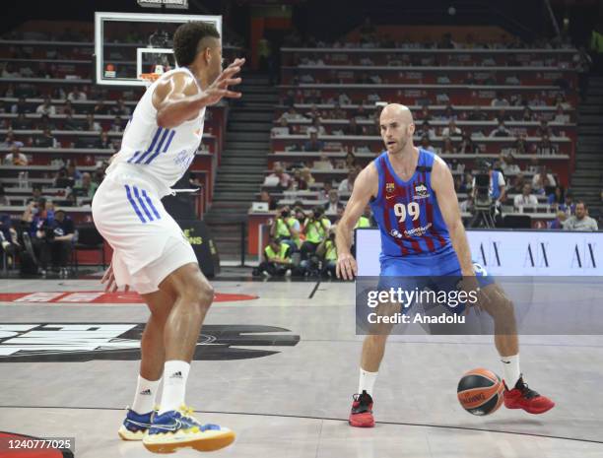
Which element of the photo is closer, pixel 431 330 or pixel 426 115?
pixel 431 330

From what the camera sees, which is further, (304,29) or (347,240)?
(304,29)

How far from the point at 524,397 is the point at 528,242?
8.54 meters

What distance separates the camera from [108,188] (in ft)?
13.1

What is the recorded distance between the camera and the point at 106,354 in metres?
6.88

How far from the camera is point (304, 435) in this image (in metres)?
4.32

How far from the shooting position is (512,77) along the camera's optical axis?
24922mm

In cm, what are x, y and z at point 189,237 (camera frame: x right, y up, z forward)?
(-183, -15, 1373)

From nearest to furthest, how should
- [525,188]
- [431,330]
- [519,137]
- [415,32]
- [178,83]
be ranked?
[178,83] < [431,330] < [525,188] < [519,137] < [415,32]

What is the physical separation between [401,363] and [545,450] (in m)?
2.55

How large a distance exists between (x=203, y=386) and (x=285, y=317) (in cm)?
390

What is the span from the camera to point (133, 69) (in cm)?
1417

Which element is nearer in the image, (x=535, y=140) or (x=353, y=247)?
(x=353, y=247)

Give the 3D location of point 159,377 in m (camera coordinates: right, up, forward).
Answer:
(-0.73, -0.77, 4.32)

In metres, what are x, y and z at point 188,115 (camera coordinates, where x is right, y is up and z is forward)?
(-0.50, 0.50, 3.69)

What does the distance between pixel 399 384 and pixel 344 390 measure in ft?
1.41

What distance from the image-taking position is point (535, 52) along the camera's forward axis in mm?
25125

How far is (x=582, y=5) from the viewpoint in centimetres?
2864

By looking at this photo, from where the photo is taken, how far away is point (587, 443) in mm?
4215

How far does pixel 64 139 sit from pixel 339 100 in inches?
307

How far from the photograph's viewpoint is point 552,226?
1669 centimetres

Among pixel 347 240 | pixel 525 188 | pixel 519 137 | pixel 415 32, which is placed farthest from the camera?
pixel 415 32

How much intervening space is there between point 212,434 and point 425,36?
2717 cm
